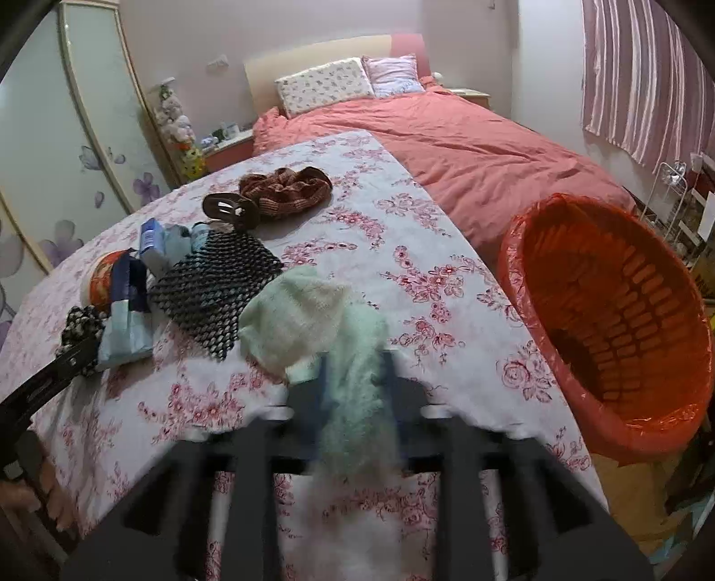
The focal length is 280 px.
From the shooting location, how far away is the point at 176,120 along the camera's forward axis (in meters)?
1.479

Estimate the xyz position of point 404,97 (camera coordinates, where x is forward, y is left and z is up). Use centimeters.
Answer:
(159.3, -32.6, 134.7)

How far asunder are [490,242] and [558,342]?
304mm

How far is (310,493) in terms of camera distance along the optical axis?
10.2cm

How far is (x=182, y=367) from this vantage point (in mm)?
158

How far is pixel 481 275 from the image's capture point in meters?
0.173

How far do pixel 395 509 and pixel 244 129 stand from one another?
2.407 m

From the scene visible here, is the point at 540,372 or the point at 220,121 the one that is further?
the point at 220,121

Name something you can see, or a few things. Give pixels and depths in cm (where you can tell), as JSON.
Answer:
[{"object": "brown hair clip", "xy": [232, 210], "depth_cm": 23.6}, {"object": "black mesh mat", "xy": [214, 286]}, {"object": "pale green fuzzy cloth", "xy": [313, 322], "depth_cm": 14.3}, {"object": "red liner", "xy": [605, 313]}, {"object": "coral duvet", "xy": [470, 147], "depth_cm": 92.6}]

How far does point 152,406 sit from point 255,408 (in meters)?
0.085

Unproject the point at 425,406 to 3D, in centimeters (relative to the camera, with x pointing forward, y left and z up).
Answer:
(8.0, -2.1, -3.6)

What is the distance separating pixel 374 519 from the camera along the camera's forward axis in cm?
9.1

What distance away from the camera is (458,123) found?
1.147 meters

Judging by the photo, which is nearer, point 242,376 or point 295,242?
point 242,376

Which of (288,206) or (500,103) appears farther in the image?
(500,103)

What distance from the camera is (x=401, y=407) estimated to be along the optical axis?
8.0 cm

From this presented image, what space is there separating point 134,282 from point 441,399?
24.6 cm

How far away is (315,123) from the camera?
141.5 cm
